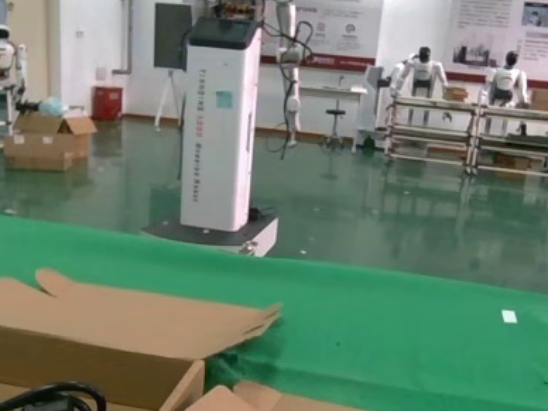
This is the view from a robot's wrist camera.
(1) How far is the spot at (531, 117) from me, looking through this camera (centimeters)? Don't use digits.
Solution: five hundred seventy-one centimetres
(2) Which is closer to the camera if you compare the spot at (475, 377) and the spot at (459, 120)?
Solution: the spot at (475, 377)
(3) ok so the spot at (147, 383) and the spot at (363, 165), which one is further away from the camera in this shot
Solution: the spot at (363, 165)
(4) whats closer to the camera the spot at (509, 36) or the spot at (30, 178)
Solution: the spot at (30, 178)
